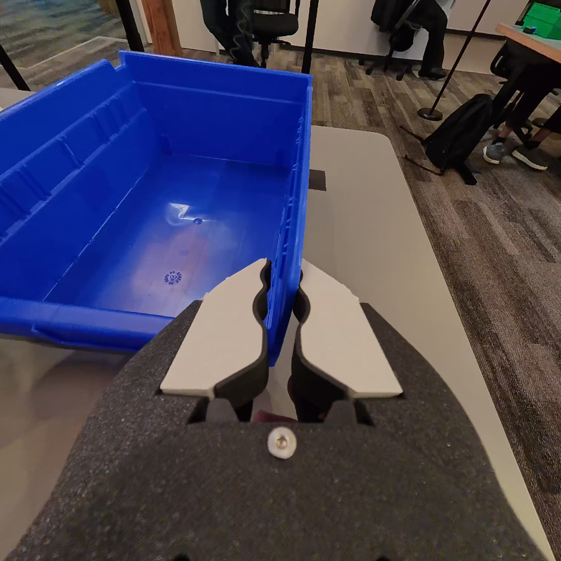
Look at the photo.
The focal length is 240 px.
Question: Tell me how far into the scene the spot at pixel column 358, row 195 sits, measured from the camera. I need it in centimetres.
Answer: 31

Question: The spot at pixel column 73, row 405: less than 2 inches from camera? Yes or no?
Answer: No.

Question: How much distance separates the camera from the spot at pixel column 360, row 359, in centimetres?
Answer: 7

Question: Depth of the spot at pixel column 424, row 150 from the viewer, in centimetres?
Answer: 196

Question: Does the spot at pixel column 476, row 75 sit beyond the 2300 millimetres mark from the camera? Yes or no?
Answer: Yes.

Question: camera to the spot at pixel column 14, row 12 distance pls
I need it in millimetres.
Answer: 3263

